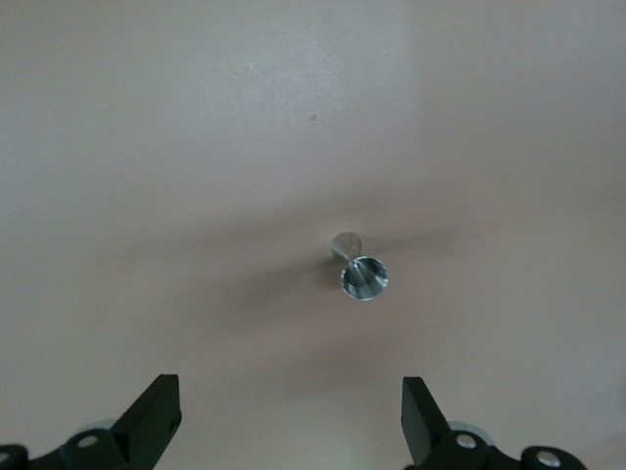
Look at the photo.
How far do the fingertips need to slide left or right to match up with the jigger? -> 0.06 meters right
please estimate depth for the jigger -> approx. 0.40 meters
